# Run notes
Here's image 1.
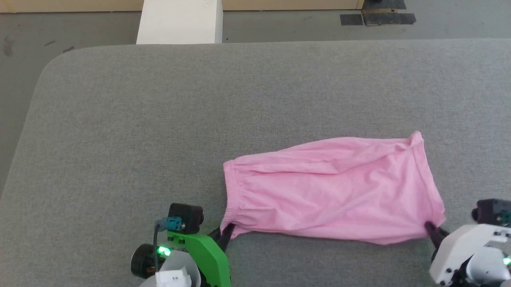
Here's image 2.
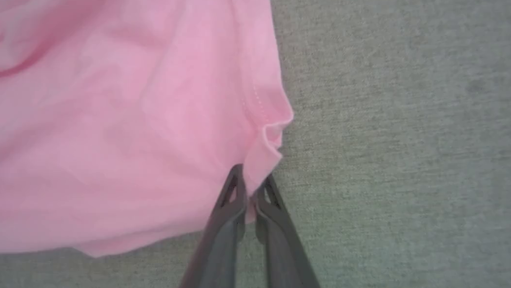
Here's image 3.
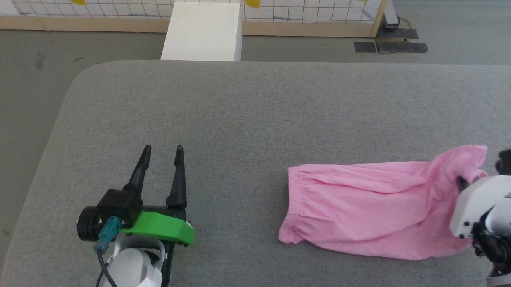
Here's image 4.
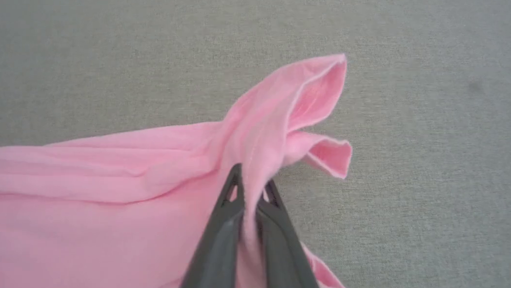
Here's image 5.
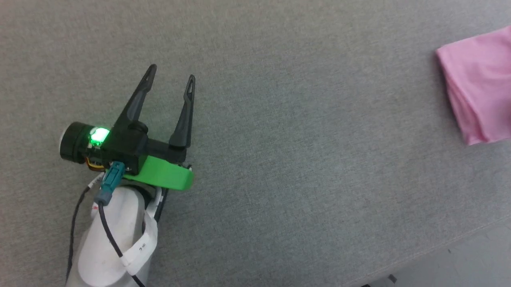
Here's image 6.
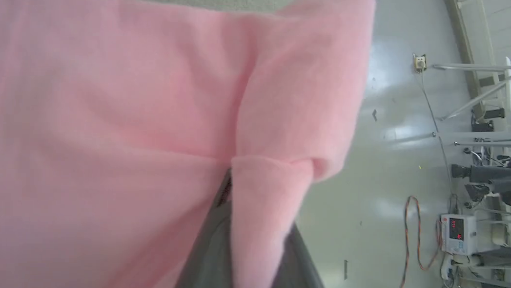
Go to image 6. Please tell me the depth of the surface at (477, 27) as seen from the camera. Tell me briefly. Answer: Estimated at 225.9 cm.
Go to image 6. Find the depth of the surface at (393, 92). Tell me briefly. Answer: Maybe 131.3 cm.
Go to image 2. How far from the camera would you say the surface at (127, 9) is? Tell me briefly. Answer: Estimated at 11.9 cm.
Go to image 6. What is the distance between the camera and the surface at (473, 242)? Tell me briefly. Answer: 154.9 cm from the camera.
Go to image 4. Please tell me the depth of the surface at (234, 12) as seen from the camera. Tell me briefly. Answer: About 25.4 cm.
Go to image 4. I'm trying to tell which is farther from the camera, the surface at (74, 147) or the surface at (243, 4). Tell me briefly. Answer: the surface at (243, 4)
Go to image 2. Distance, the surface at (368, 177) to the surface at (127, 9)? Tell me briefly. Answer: Best guess: 13.9 cm.
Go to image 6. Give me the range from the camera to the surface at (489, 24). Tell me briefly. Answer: Looks like 219.4 cm.
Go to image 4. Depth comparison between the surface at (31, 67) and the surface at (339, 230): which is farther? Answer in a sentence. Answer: The surface at (31, 67) is farther.
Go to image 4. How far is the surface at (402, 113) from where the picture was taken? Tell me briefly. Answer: 20.6 cm from the camera.
